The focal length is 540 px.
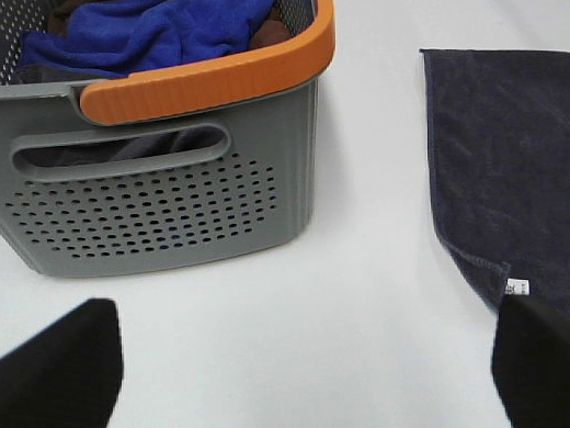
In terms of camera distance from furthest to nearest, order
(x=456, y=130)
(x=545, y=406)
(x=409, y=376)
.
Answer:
1. (x=456, y=130)
2. (x=409, y=376)
3. (x=545, y=406)

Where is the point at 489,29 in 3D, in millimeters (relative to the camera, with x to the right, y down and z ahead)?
(239, -216, 618)

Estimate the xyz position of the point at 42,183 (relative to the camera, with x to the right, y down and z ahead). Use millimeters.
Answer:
(-144, -18, 329)

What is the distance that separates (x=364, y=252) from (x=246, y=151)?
14.7cm

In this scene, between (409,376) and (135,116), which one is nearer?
(135,116)

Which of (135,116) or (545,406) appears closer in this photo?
(545,406)

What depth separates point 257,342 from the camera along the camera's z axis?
0.39m

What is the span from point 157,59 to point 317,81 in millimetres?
219

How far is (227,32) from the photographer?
1.641 ft

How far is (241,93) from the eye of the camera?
11.36 inches

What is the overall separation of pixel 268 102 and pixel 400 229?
0.616 ft

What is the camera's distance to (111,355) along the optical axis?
0.380 ft

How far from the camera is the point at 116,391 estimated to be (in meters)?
0.12

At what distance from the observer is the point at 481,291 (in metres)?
0.40

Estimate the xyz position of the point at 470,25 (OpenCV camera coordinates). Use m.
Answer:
(0.219, -0.221, 0.624)

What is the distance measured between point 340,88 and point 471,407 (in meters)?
0.34

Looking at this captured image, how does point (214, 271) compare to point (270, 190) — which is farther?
point (214, 271)

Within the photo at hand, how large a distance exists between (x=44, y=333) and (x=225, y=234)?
297mm

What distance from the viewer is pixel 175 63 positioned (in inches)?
19.26

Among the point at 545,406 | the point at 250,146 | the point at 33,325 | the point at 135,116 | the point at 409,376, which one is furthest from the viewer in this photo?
the point at 33,325

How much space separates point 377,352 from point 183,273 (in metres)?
0.16

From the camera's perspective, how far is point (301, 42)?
286 millimetres

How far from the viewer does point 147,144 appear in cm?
31.9
